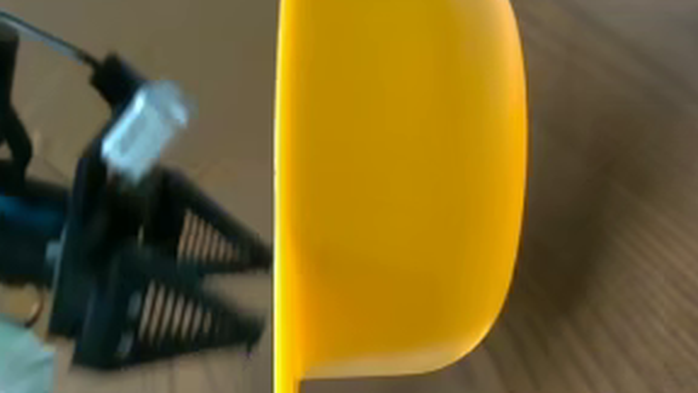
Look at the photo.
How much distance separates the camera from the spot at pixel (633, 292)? Approx. 41.6 centimetres.
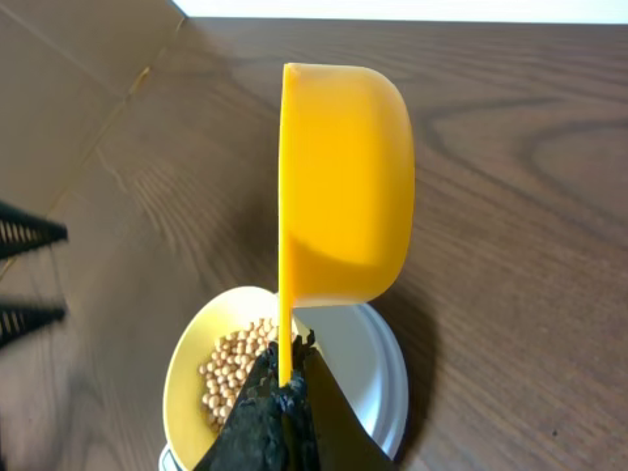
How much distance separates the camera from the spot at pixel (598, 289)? Approx. 25.0 centimetres.
